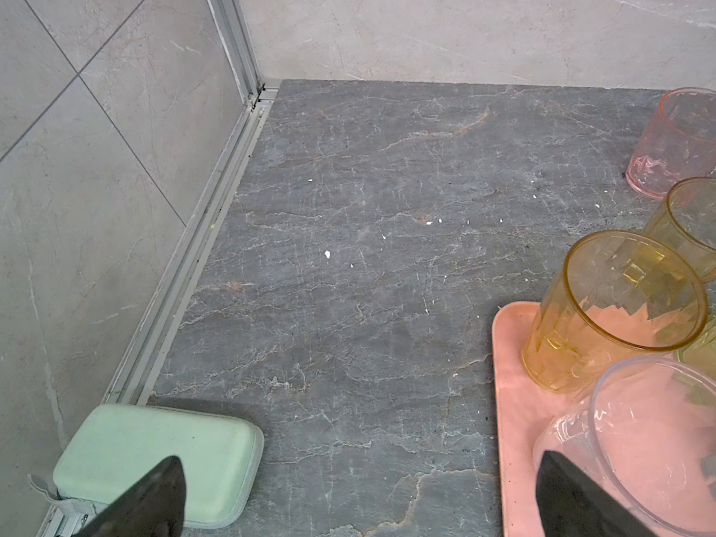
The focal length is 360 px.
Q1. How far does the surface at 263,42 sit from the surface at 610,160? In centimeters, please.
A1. It's about 55 cm.

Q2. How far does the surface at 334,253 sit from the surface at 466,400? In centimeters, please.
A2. It's about 21 cm.

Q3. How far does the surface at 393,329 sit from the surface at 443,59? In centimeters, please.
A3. It's about 43 cm.

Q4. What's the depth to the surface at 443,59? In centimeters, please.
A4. Looks like 58 cm.

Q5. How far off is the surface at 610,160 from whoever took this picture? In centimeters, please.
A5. Roughly 47 cm from the viewpoint.

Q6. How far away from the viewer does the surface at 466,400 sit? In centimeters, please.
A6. The depth is 34 cm.

